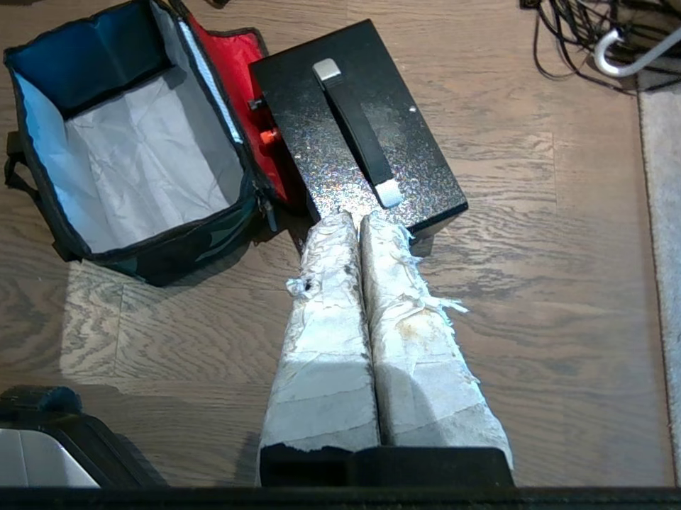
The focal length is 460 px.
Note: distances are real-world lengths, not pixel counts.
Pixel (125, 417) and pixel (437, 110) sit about 63 centimetres from each other.
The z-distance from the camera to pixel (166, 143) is 67 centimetres.
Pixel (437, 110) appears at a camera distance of 71 centimetres.
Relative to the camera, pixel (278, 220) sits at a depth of 66 centimetres.
